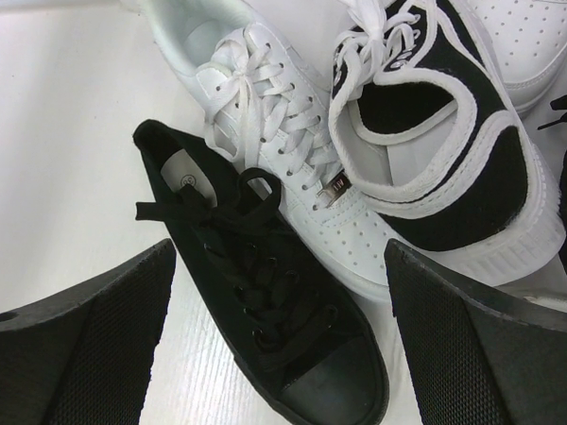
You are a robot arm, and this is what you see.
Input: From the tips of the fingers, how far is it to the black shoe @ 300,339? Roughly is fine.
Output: 10 cm
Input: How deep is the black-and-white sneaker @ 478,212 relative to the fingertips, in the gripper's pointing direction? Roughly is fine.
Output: 1 cm
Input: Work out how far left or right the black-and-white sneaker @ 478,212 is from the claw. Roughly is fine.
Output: right by 8 cm
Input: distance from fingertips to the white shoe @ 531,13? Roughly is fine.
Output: 24 cm
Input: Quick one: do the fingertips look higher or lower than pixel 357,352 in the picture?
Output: higher
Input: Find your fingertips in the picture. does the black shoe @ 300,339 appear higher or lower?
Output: lower
